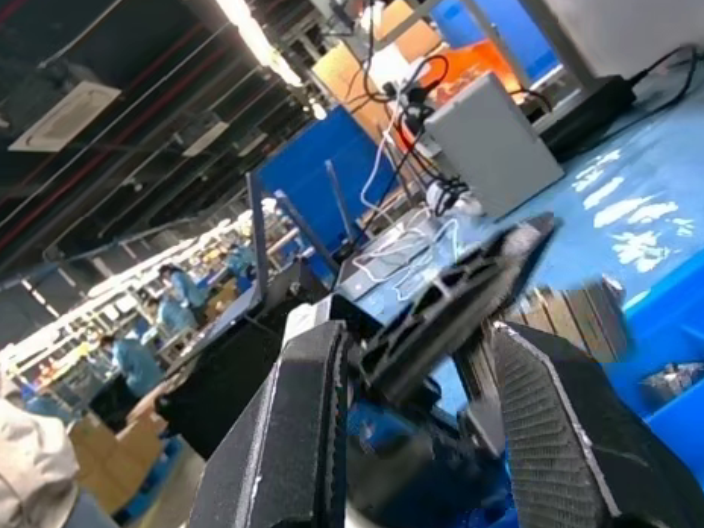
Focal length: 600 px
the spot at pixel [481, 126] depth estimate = 819 mm.
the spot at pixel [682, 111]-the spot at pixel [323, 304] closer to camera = The spot at pixel [323, 304].
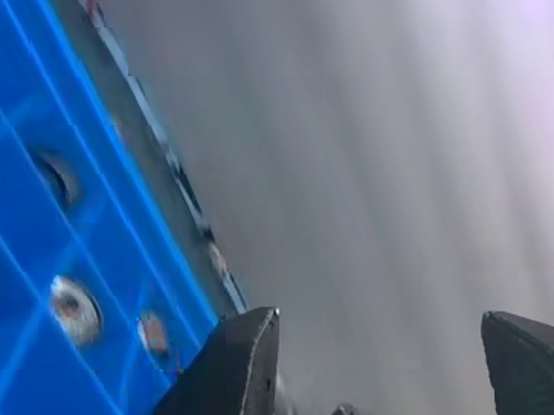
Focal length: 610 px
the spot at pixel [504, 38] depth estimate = 595 mm.
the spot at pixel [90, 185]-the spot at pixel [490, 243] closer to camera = The spot at pixel [90, 185].
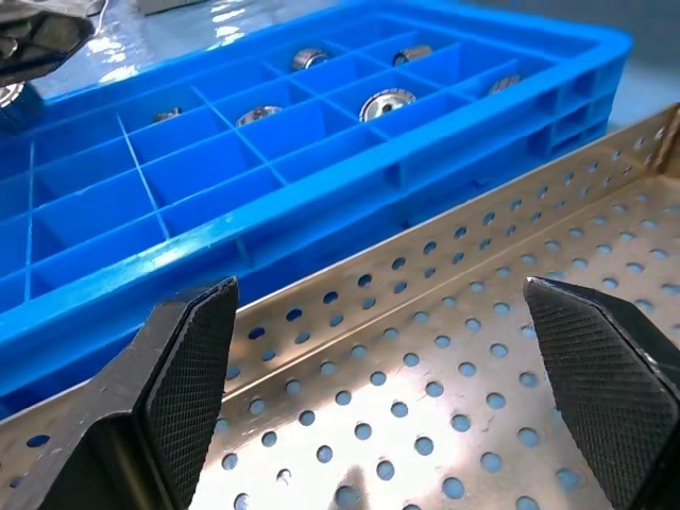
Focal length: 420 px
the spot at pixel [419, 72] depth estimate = 270 mm.
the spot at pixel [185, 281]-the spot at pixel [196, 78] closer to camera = The spot at pixel [185, 281].
